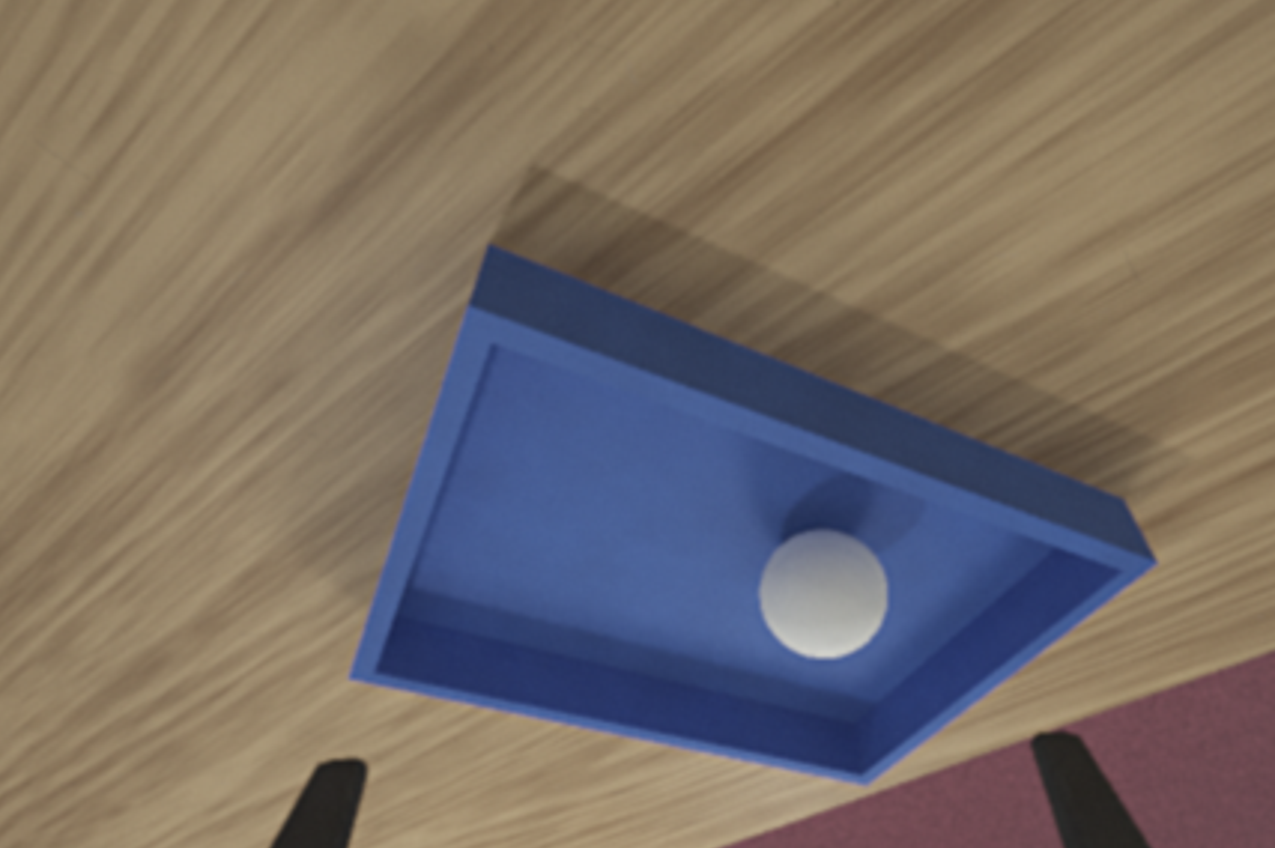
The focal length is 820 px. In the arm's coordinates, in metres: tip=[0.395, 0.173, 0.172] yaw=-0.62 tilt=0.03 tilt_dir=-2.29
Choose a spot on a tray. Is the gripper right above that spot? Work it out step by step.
Tray: pixel (679, 521)
Where the gripper would land: (691, 274)
Error right in the image: about -0.006 m
Error up in the image: about -0.085 m
Image right, in the arm's axes = (cos(yaw), sin(yaw)) = (cos(-0.62), sin(-0.62)) = (0.814, -0.581)
Image up, in the arm's axes = (-sin(yaw), cos(yaw)) = (0.581, 0.814)
Move = error right * image right + error up * image up = -0.006 * (0.814, -0.581) + (-0.085) * (0.581, 0.814) = (-0.054, -0.066) m
New position = tip + move = (0.395, 0.173) + (-0.054, -0.066) = (0.341, 0.107) m
Distance to move = sqrt((-0.054)^2 + (-0.066)^2) = 0.085 m
Lined up (within 0.02 m)? 0.085 >= 0.02, so no
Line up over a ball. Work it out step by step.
Ball: pixel (822, 592)
Where the gripper would land: (691, 274)
Error right in the image: about 0.036 m
Error up in the image: about -0.083 m
Image right, in the arm's axes = (cos(yaw), sin(yaw)) = (cos(-0.62), sin(-0.62)) = (0.814, -0.581)
Image up, in the arm's axes = (-sin(yaw), cos(yaw)) = (0.581, 0.814)
Move = error right * image right + error up * image up = 0.036 * (0.814, -0.581) + (-0.083) * (0.581, 0.814) = (-0.019, -0.088) m
New position = tip + move = (0.395, 0.173) + (-0.019, -0.088) = (0.376, 0.085) m
Distance to move = sqrt((-0.019)^2 + (-0.088)^2) = 0.090 m
Lined up before the move (within 0.02 m)? 0.090 >= 0.02, so no
